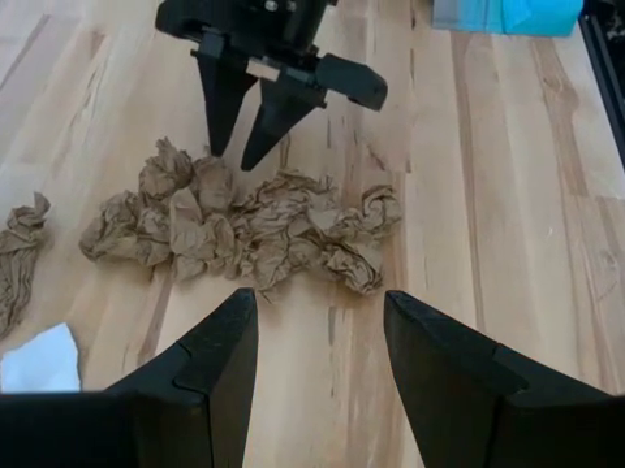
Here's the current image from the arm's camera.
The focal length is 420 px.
- Which is more close to camera, the point at 513,332 or the point at 521,98?
= point at 513,332
- Which would the camera see as farther away: the point at 33,186 or the point at 383,376?
= point at 33,186
- How much distance lies between the point at 383,376 and the white scrap at 41,362, point to point, in centimeters? No need to be exact. Digits only.
= 23
- Work out how far the white scrap at 41,362 is from the camera's viewpoint. Measure in centimeters. No need to be exact. Digits only.
= 27
- what is distance of the point at 307,65 to the camera
Measure in centimeters. No need to be exact. Digits only.
= 29
- Tell me how far into the scene the point at 479,167 sits, measured from the camera. Measure in centimeters. No need to be exact. Digits only.
= 37
